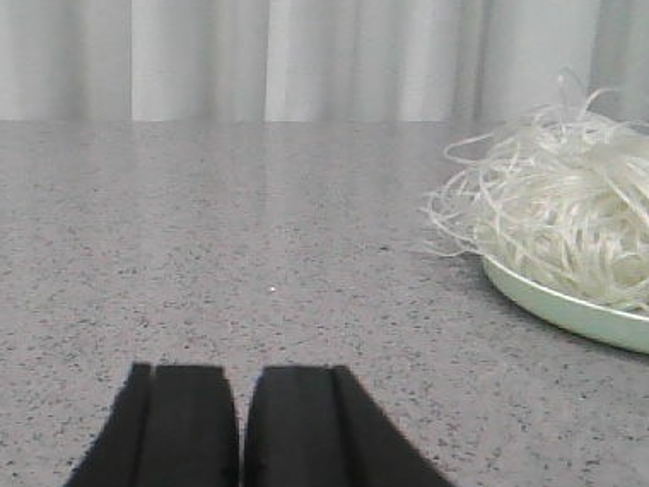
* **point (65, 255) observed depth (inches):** 17.7
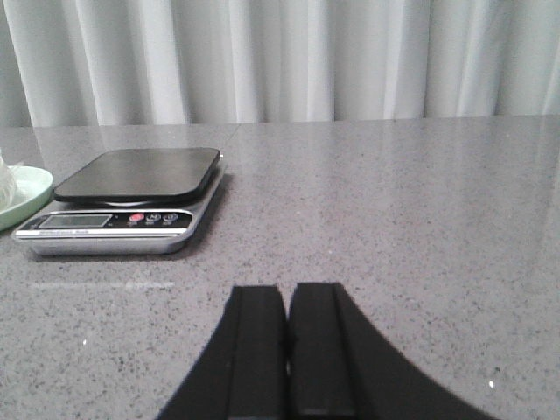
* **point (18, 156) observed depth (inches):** 25.3
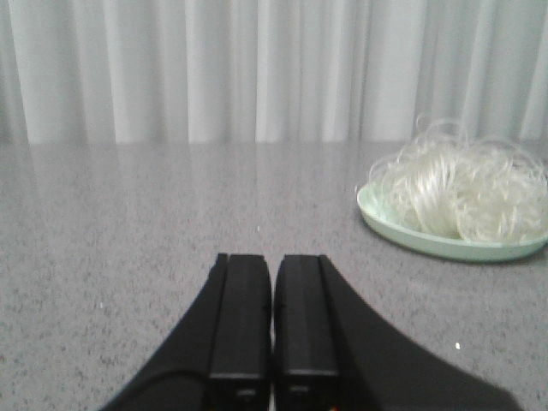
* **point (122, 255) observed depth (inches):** 14.3
